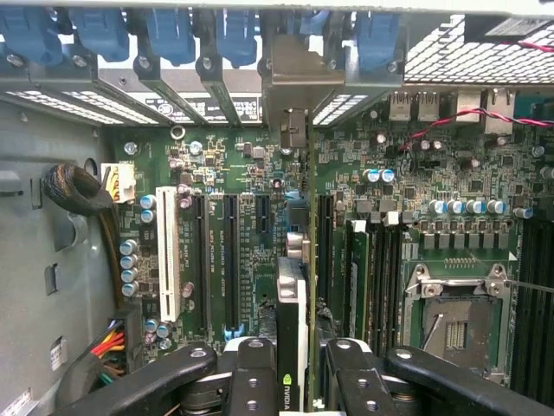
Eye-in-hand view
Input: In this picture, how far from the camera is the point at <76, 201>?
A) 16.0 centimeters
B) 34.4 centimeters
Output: A) 16.0 centimeters
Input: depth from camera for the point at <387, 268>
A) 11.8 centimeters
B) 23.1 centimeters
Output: B) 23.1 centimeters
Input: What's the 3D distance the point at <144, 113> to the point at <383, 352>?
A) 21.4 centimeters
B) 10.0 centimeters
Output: A) 21.4 centimeters
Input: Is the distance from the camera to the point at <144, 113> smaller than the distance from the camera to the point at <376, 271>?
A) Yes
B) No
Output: A) Yes
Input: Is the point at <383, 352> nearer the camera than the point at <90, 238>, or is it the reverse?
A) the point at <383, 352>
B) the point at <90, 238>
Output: B) the point at <90, 238>
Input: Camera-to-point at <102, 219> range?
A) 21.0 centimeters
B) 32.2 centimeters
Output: A) 21.0 centimeters
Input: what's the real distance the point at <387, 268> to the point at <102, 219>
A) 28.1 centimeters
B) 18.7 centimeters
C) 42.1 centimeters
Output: B) 18.7 centimeters
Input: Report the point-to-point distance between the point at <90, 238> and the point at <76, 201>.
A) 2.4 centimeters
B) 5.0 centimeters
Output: B) 5.0 centimeters
